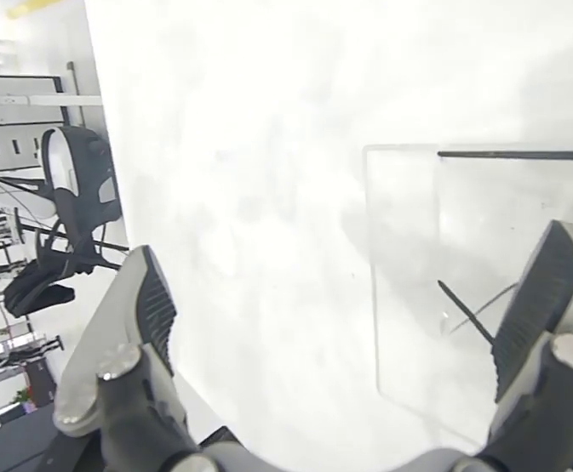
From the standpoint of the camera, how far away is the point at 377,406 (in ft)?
0.650

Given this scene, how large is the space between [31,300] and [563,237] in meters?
2.642

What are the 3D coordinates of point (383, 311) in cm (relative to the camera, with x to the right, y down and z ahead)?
(4.8, 3.6, 17.9)

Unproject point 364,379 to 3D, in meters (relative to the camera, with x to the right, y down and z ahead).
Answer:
(0.043, 0.077, 0.201)

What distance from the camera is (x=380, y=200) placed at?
164 mm

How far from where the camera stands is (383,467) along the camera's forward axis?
0.205 meters

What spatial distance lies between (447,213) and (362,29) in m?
0.084

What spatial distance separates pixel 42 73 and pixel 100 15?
3.691m

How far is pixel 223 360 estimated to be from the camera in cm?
34.8

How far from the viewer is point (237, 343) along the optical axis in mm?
317

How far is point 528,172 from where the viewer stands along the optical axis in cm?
11.2

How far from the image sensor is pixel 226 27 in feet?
0.738

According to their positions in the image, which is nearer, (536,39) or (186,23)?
(536,39)

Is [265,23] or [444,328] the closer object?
[444,328]

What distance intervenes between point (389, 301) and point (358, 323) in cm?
2.8

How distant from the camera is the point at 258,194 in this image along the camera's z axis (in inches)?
9.47

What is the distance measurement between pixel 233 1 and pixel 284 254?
14.8cm

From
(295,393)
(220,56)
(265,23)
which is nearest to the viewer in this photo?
(265,23)

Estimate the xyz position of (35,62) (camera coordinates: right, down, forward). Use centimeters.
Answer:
(-206.6, -147.1, 346.8)

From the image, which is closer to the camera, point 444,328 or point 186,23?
point 444,328

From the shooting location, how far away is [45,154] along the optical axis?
101.51 inches

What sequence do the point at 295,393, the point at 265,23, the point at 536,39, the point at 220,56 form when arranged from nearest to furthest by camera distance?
the point at 536,39, the point at 265,23, the point at 220,56, the point at 295,393

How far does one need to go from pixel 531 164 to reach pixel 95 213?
2.628 meters
